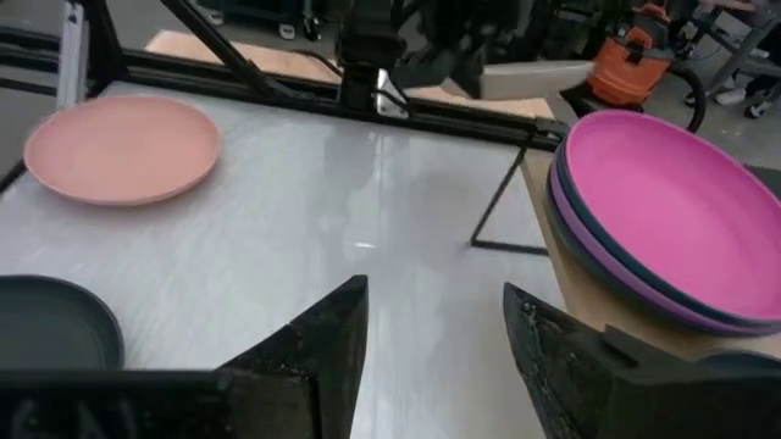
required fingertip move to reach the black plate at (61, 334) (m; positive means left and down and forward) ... [0.282, 0.144, 0.172]
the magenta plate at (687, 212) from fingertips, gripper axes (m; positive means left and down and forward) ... [-0.237, 0.053, 0.216]
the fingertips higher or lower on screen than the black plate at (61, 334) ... higher
